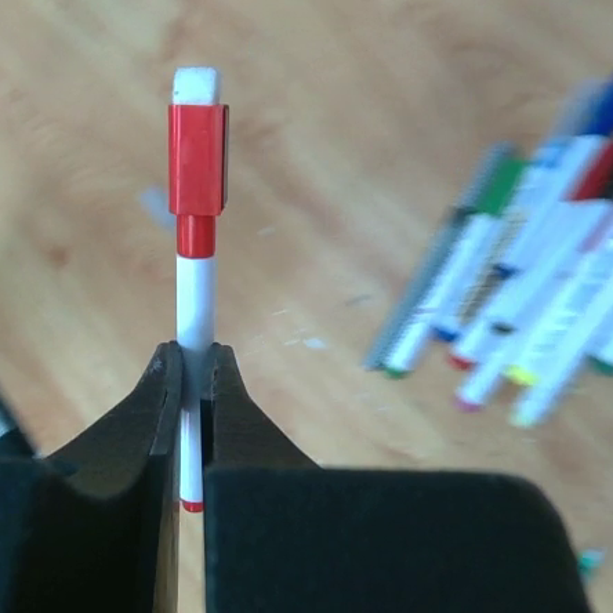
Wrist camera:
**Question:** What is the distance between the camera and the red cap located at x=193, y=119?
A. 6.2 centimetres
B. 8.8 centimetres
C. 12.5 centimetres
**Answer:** C. 12.5 centimetres

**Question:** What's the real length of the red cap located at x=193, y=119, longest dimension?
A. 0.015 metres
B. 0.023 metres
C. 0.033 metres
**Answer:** C. 0.033 metres

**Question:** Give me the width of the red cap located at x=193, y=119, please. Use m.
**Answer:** 0.012 metres

